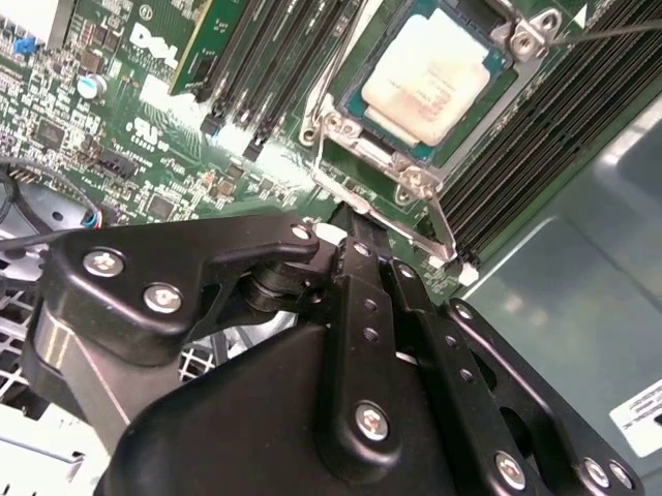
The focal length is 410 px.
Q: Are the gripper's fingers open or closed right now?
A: Closed, or nearly so
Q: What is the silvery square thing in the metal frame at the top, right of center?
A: It is a computer processor sitting in its socket.
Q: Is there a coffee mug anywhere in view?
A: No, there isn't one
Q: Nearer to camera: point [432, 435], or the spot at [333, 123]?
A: Pretty sure it's point [432, 435].
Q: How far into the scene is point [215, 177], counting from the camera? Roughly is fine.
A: 8 in, roughly.
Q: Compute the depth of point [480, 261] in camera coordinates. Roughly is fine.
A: Depth: 8 in.
